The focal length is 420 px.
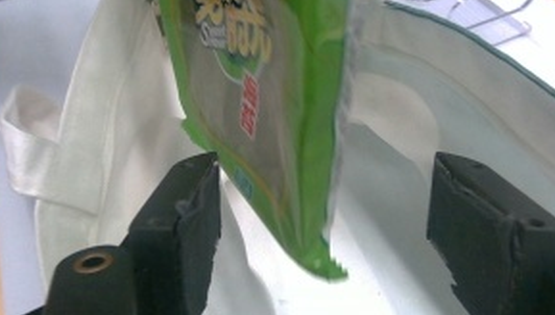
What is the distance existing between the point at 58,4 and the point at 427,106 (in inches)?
14.80

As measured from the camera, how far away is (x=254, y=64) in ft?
0.402

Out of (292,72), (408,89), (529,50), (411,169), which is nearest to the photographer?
(292,72)

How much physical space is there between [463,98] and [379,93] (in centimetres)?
5.0

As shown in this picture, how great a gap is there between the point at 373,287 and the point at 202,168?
0.580 ft

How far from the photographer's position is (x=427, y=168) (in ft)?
0.811

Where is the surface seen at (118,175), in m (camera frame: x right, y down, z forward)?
(-0.082, 0.009, 0.218)

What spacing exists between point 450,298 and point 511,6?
0.297 metres

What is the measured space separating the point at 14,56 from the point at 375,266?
13.89 inches

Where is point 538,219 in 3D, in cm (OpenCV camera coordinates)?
(4.4, 1.1, 6.9)

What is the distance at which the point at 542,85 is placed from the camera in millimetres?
141

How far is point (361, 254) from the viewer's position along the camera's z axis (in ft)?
0.818

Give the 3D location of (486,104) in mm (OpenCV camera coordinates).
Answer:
(85, -22, 167)

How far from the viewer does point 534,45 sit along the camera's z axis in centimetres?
35.3

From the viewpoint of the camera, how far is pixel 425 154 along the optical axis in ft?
0.783

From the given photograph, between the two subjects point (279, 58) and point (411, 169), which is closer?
point (279, 58)

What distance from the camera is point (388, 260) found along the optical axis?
0.246 metres

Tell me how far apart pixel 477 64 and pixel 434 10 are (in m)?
0.259

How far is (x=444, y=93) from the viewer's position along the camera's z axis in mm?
187

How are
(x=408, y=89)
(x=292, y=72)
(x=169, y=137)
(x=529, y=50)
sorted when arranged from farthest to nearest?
(x=529, y=50)
(x=169, y=137)
(x=408, y=89)
(x=292, y=72)

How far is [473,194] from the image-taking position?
81 mm

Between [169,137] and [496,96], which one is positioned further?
[169,137]

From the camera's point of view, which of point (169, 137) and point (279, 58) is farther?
point (169, 137)
